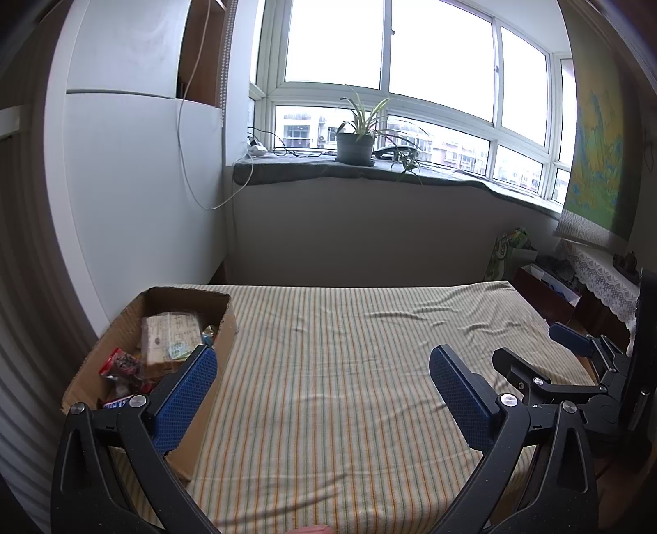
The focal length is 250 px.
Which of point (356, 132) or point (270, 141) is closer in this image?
point (356, 132)

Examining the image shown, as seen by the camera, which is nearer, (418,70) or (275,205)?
(275,205)

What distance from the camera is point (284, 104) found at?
4.064ft

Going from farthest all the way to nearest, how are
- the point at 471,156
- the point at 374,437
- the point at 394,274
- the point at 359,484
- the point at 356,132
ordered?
the point at 471,156 → the point at 394,274 → the point at 356,132 → the point at 374,437 → the point at 359,484

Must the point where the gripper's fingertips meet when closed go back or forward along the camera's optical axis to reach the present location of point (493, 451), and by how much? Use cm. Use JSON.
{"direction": "back", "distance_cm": 8.8}

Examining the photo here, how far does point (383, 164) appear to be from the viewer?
0.849m

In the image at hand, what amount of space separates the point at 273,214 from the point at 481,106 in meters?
1.666

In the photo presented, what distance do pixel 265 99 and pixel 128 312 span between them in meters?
1.397

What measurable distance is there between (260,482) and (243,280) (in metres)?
0.822

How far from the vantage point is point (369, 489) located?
0.175 meters

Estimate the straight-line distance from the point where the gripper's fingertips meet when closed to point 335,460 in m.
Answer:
0.172

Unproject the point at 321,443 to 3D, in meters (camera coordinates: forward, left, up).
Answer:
(0.222, 0.003, -0.178)

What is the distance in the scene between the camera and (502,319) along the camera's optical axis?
412 millimetres

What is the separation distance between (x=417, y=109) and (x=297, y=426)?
168.6cm

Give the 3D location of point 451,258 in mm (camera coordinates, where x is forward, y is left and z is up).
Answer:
(923, -509, 61)

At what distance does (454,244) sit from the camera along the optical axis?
893mm

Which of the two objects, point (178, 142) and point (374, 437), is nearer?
point (374, 437)

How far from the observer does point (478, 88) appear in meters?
1.162

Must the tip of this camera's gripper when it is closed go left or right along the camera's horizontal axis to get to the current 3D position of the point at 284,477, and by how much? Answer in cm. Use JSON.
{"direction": "left", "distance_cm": 3.8}

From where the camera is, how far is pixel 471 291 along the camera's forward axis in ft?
1.615

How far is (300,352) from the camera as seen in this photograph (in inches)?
13.38

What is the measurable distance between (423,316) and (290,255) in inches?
22.40

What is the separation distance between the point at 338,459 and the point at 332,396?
0.084 metres

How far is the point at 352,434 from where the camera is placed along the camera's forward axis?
0.765ft

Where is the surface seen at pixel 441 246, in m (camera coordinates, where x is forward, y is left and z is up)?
(0.893, -0.451, 0.105)

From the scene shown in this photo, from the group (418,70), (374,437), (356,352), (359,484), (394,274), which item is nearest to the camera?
(359,484)

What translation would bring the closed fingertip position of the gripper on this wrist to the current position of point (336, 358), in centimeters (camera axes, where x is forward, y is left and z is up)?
(20.4, -1.8, -8.2)
